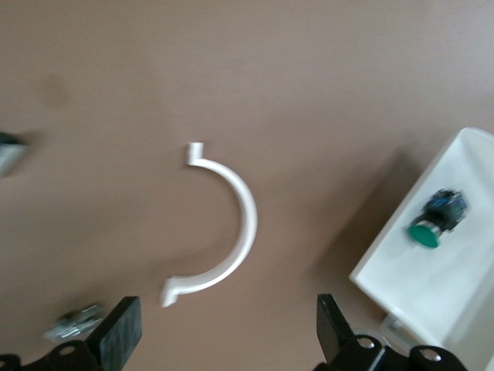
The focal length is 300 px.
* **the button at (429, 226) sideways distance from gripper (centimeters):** right by 23.3
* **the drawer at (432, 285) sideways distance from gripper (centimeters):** right by 27.1
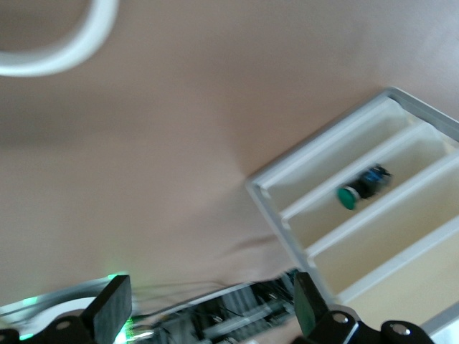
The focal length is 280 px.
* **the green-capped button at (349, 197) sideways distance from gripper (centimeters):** right by 18.3
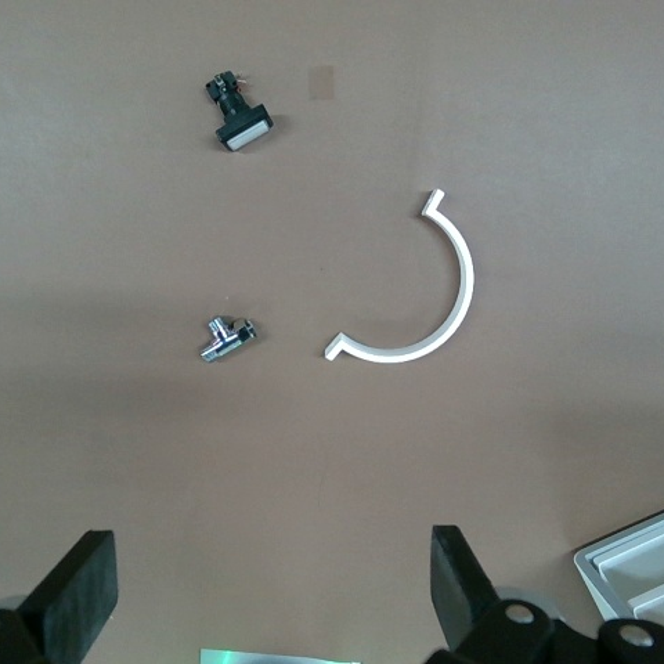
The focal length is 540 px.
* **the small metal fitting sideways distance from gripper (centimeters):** left by 7.2
